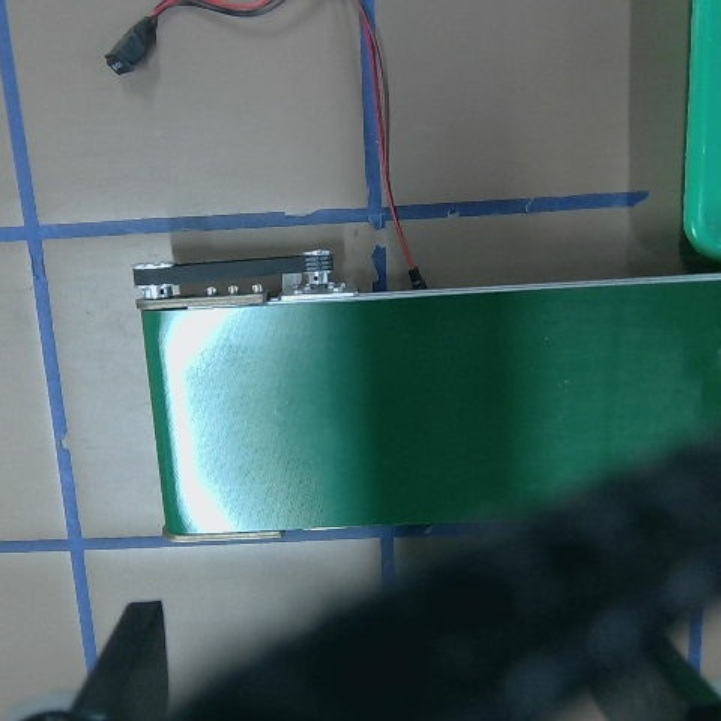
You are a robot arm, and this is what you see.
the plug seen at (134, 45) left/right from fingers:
Left 5.1 inches
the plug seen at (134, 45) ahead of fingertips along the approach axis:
12.1 inches
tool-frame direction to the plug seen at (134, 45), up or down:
Up
